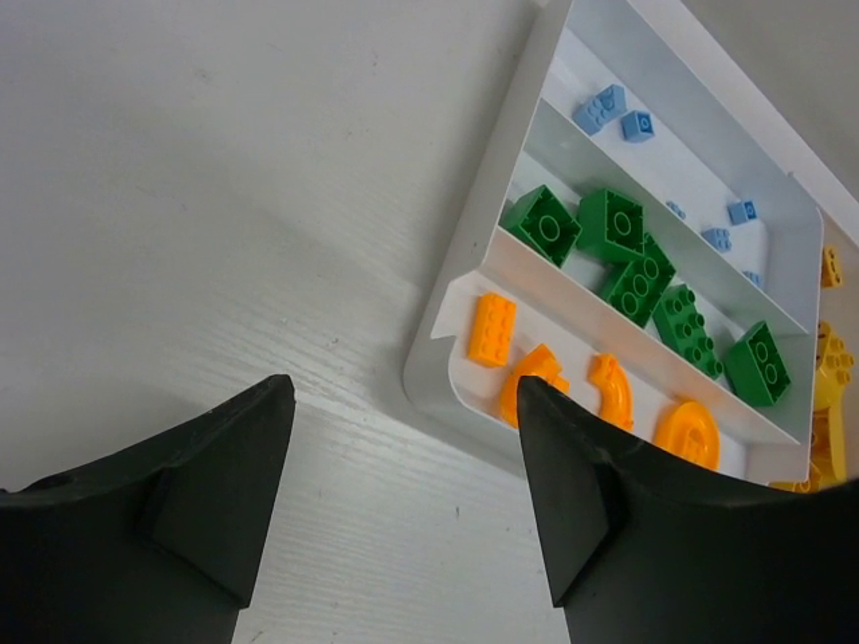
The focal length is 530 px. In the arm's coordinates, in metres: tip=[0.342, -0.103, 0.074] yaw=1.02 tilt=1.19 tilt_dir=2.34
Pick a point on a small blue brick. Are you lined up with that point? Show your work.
Small blue brick: pixel (636, 124)
Where the gripper would land if lowered vertically: (326, 406)
Gap right in the image ≈ 0.189 m
Gap up in the image ≈ 0.180 m
Image right, in the arm's axes = (cos(yaw), sin(yaw)) = (cos(1.02), sin(1.02)) = (0.523, 0.852)
Image up, in the arm's axes = (-sin(yaw), cos(yaw)) = (-0.852, 0.523)
Move = gap right × image right + gap up × image up = 0.189 × (0.523, 0.852) + 0.180 × (-0.852, 0.523) = (-0.055, 0.255) m
New position = tip + move = (0.342, -0.103) + (-0.055, 0.255) = (0.287, 0.152) m
Distance to move = √((-0.055)² + 0.255²) = 0.261 m
Lined up (within 0.02 m)? 0.261 ≥ 0.02, so no
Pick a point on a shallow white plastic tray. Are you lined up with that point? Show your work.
Shallow white plastic tray: pixel (702, 161)
Where the gripper would land if lowered vertically: (326, 406)
Gap right in the image ≈ 0.275 m
Gap up in the image ≈ 0.185 m
Image right, in the arm's axes = (cos(yaw), sin(yaw)) = (cos(1.02), sin(1.02)) = (0.523, 0.852)
Image up, in the arm's axes = (-sin(yaw), cos(yaw)) = (-0.852, 0.523)
Move = gap right × image right + gap up × image up = 0.275 × (0.523, 0.852) + 0.185 × (-0.852, 0.523) = (-0.014, 0.331) m
New position = tip + move = (0.342, -0.103) + (-0.014, 0.331) = (0.328, 0.228) m
Distance to move = √((-0.014)² + 0.331²) = 0.331 m
Lined up (within 0.02 m)? 0.331 ≥ 0.02, so no
